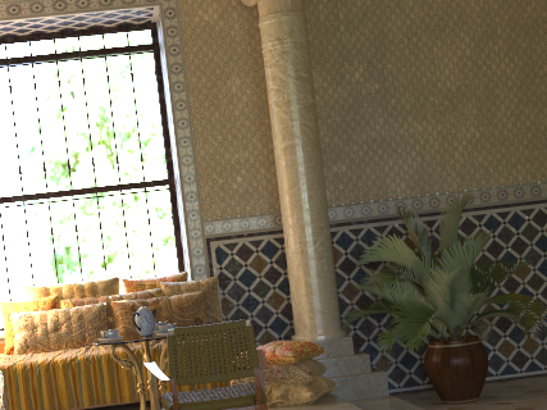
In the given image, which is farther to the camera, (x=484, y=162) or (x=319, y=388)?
(x=484, y=162)

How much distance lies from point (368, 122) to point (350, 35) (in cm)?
115

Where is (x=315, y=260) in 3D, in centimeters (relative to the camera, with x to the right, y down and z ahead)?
(51, 68, 1382)

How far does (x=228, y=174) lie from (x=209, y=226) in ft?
2.32

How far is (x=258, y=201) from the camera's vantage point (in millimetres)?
14694

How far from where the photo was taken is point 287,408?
12009mm

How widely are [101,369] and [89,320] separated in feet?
2.64

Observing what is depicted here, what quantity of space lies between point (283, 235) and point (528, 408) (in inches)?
152

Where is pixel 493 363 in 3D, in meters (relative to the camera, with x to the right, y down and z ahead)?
(2.89, 2.08, 15.03)

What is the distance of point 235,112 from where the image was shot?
1472 cm

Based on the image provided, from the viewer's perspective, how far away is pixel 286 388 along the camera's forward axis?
12.2m

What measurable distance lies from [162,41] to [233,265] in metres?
3.08

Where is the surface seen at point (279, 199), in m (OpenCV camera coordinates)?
(0.07, -0.07, 14.09)

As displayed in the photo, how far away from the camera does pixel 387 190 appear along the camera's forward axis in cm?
1495

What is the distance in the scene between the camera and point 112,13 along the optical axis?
1473 centimetres

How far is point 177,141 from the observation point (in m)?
14.6

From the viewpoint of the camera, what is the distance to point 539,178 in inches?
601

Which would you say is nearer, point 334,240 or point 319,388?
point 319,388

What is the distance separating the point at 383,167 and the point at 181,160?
264cm

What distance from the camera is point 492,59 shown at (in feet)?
50.1

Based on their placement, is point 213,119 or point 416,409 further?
point 213,119
